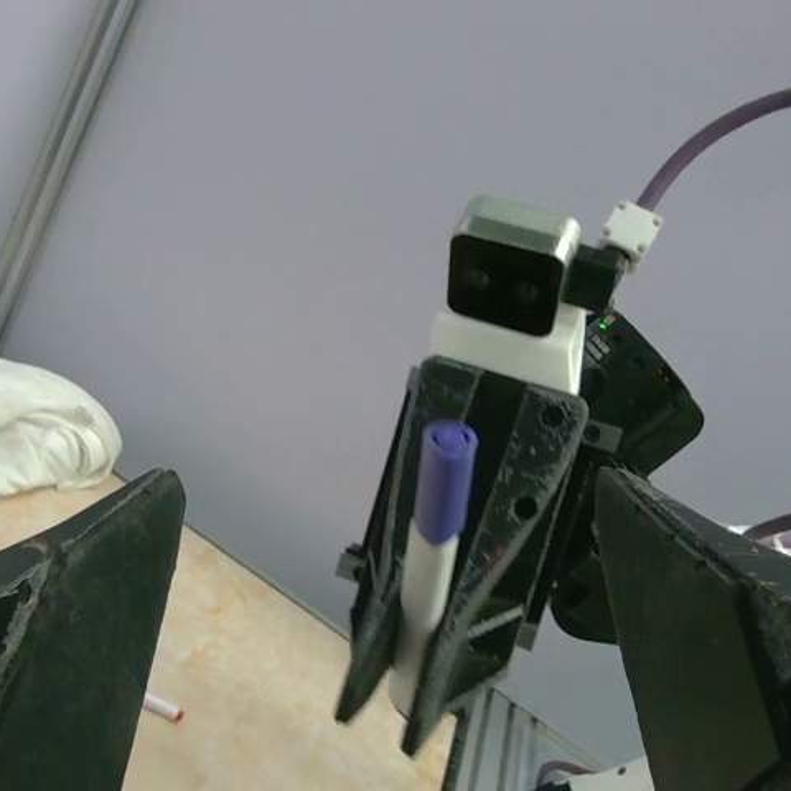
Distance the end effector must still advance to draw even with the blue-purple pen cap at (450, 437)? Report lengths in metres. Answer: ~0.019 m
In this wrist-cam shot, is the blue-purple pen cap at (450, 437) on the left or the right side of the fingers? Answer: right
